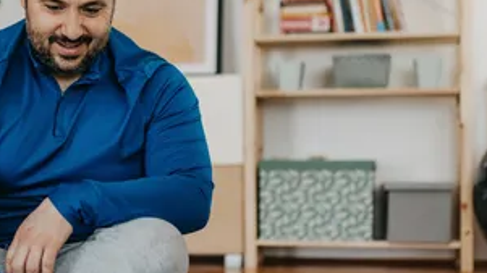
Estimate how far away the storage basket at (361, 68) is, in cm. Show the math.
Edges: (331, 70), (390, 70)
True size ≈ 22.6 cm
Size in the image = 390 − 331 = 59 px
Focal length ≈ 1140 px
Depth = focal length × true size / size in the image = 1140 × 22.6 / 59 = 436.7 cm
